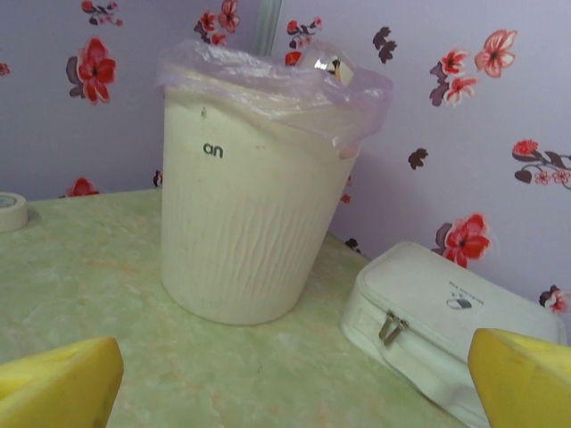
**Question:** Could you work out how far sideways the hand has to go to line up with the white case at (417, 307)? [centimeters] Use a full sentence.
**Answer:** Lining my fingers up with the white case at (417, 307) takes a sideways move of 16 cm right.

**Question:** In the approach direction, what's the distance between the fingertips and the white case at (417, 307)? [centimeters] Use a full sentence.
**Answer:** The remaining forward travel before the fingers are even with the white case at (417, 307) is 28 cm.

